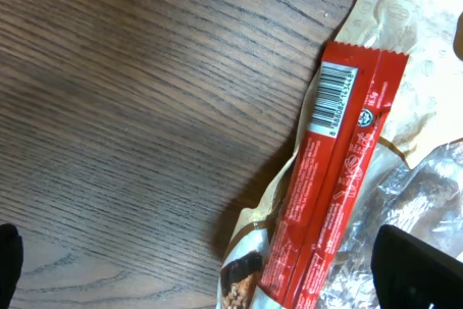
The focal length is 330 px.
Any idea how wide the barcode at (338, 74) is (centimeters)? 1.3 cm
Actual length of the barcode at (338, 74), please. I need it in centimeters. 3.2 cm
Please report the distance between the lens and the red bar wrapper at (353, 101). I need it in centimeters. 14.5 cm
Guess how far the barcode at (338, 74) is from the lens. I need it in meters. 0.149 m
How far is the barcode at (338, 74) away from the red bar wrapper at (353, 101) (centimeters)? 1.4 cm
